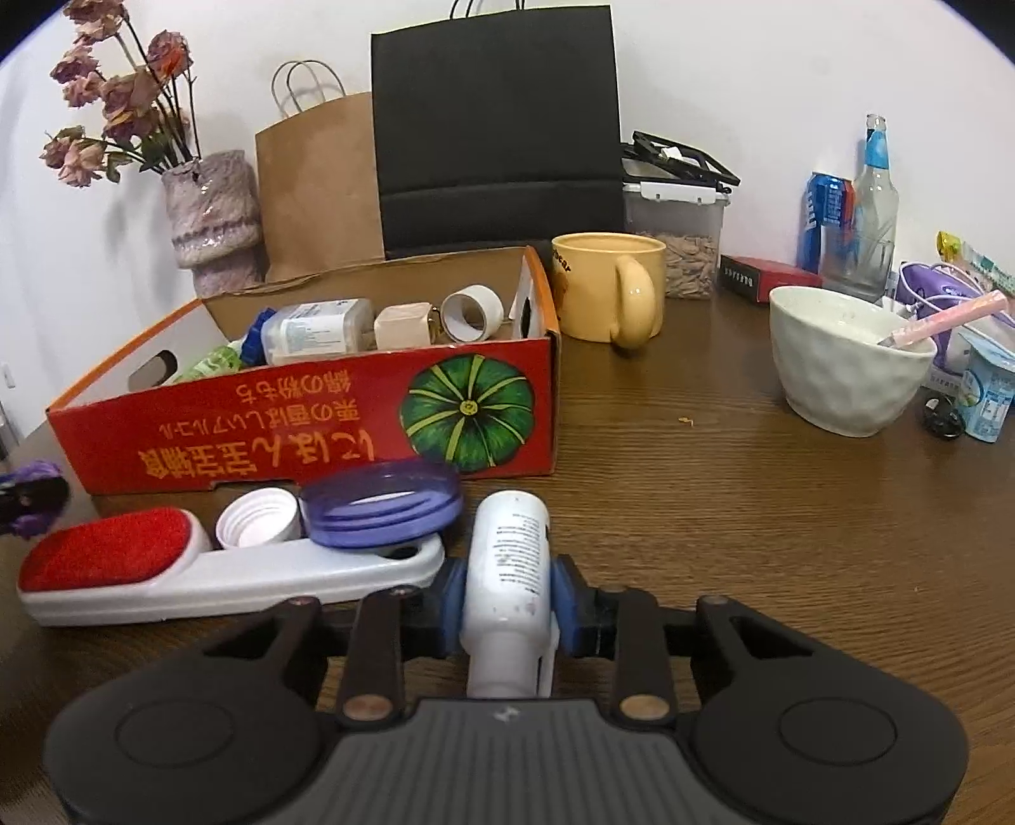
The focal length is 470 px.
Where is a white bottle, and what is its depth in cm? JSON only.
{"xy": [505, 614], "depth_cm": 11.5}
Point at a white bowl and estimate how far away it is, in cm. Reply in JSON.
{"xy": [851, 385], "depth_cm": 21.0}
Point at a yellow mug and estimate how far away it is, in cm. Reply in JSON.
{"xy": [608, 279], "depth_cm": 33.0}
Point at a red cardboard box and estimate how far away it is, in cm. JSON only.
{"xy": [481, 405], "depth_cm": 20.5}
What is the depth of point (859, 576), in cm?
15.6
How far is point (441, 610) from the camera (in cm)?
10.2
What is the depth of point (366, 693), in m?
0.059
